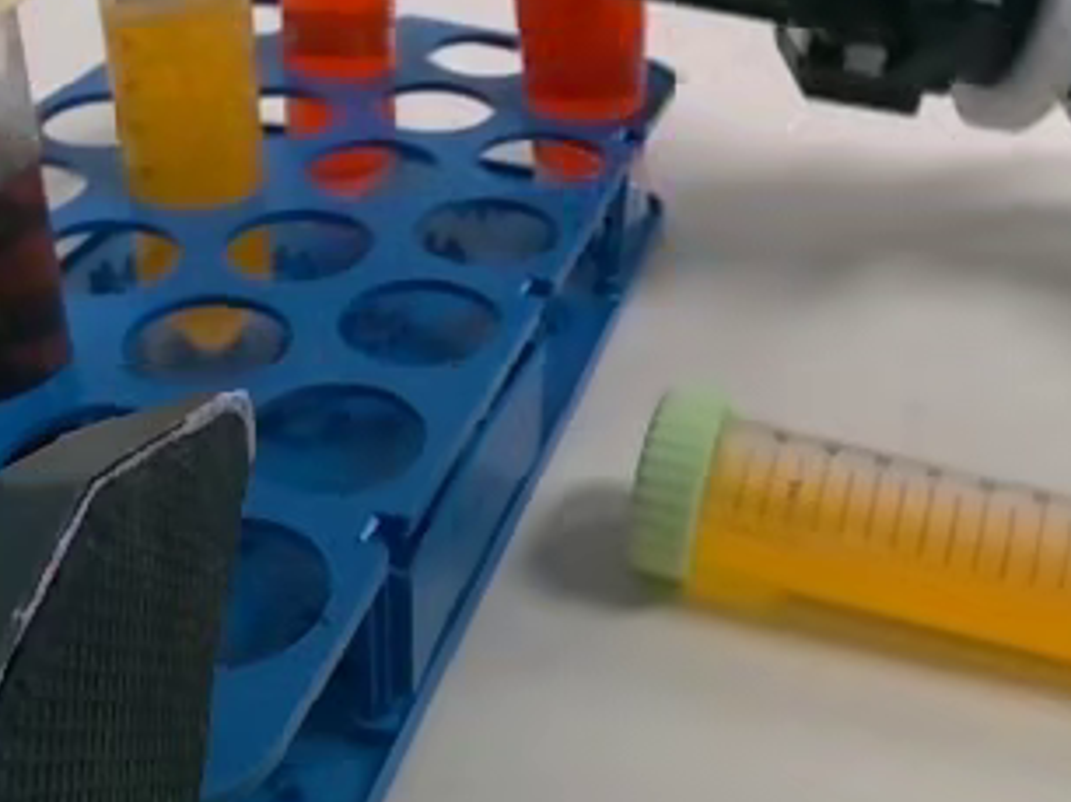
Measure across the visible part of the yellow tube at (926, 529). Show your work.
Actual size ~ 3.0 cm
Opposite edges: (899, 632), (943, 470)
Apparent size = sqrt((943 - 899)**2 + (632 - 470)**2) = 168 px
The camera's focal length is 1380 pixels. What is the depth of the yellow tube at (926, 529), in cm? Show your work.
Depth = focal length * actual size / apparent size = 1380 * 3.0 / 168 = 24.6 cm
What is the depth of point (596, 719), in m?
0.223
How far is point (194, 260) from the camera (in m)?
0.262
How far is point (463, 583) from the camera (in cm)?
24.7
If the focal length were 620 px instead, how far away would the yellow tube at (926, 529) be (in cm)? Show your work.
Depth = focal length * actual size / apparent size = 620 * 3.0 / 168 = 11.1 cm
